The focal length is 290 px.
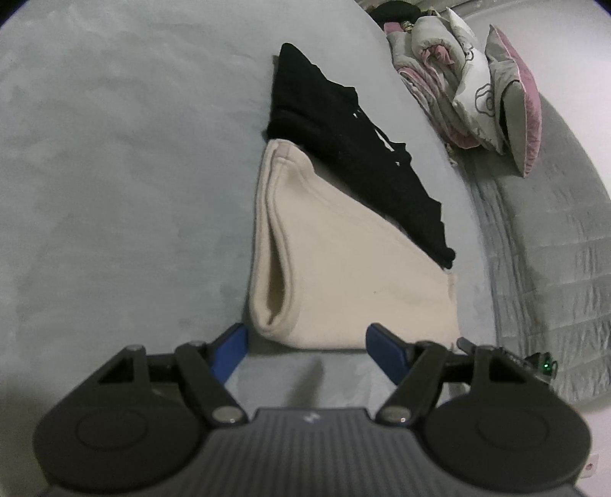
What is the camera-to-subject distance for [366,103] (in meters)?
0.427

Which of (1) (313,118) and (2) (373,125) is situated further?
(2) (373,125)

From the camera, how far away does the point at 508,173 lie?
3.045ft

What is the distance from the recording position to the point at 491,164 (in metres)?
0.986

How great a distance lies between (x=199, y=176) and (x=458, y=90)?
102.1 centimetres

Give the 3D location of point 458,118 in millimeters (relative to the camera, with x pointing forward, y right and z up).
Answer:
(913, 571, 560)

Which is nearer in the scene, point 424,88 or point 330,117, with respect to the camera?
point 330,117

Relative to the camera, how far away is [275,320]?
0.161 meters

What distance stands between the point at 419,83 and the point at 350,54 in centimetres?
55.4

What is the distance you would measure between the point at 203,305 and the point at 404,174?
38.9 cm

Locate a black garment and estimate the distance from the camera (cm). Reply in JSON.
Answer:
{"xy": [343, 152], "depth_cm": 26.8}

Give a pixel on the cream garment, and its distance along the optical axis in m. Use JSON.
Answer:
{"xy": [343, 267], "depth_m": 0.233}

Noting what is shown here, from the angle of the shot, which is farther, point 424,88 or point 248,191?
point 424,88

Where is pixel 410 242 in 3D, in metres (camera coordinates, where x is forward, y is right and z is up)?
(0.356, 0.126, 0.023)

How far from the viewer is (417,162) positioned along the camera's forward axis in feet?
1.834

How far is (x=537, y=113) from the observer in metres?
0.643

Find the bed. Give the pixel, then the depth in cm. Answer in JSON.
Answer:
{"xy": [114, 172], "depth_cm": 11.7}

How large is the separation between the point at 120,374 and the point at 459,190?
3.389ft

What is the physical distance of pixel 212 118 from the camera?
176 mm

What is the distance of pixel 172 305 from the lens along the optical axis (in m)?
0.130
